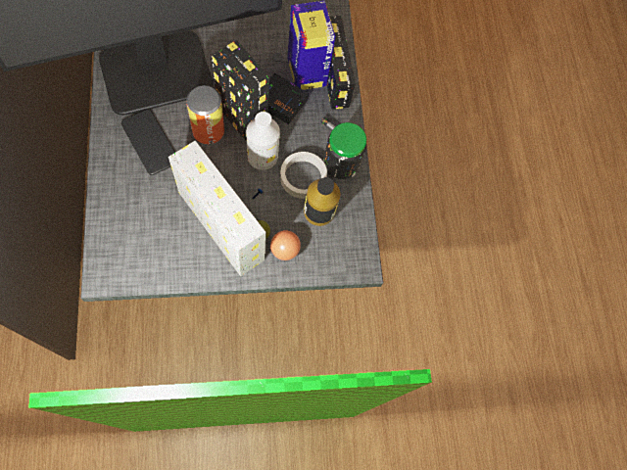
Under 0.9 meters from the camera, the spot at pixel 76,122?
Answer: nope
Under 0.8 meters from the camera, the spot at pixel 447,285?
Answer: nope
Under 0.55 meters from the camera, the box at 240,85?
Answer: nope
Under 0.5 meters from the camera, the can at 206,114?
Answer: nope
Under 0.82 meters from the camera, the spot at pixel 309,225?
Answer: nope
